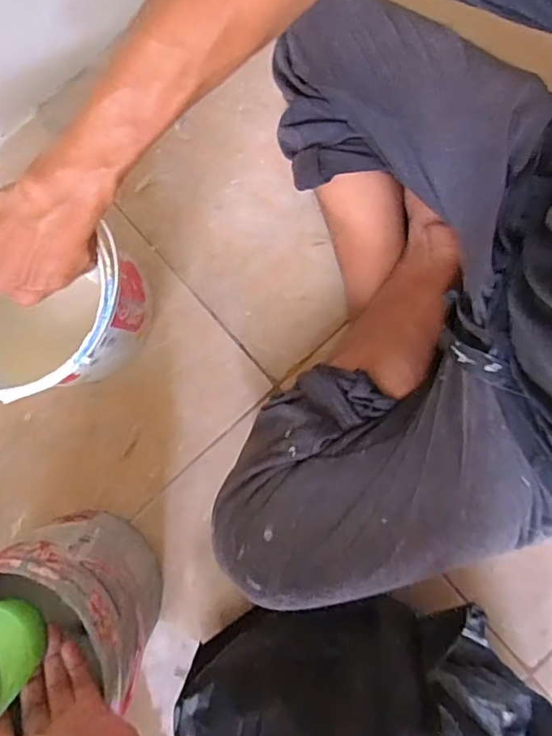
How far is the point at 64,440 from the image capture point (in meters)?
0.65

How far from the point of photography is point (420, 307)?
563mm

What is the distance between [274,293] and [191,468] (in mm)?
221

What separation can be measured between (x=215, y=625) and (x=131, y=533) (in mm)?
129

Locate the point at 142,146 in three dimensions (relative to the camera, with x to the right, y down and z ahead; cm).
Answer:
(-8.4, -13.9, 32.7)

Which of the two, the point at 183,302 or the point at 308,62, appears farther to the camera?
the point at 183,302

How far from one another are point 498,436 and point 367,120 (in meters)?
0.32

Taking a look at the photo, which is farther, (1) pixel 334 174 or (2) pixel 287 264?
(2) pixel 287 264

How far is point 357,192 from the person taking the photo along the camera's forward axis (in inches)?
22.06

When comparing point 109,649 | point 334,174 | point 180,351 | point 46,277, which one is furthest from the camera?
point 180,351

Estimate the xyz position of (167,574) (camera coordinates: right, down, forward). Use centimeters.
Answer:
(-11.7, 21.4, 64.5)

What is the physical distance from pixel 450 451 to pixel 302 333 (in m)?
0.23

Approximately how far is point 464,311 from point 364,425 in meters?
0.14

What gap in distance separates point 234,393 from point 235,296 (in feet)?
0.37

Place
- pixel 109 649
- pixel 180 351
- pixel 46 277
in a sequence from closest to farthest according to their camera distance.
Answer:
pixel 46 277
pixel 109 649
pixel 180 351

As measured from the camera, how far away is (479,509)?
50.1cm

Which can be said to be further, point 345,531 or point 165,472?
point 165,472

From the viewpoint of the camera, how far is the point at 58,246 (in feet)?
1.19

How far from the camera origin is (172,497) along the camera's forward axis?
656mm

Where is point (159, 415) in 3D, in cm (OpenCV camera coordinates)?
(-13.4, 4.9, 65.5)

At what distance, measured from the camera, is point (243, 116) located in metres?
0.64

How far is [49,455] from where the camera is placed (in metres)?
0.65

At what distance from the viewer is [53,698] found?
47.2 cm
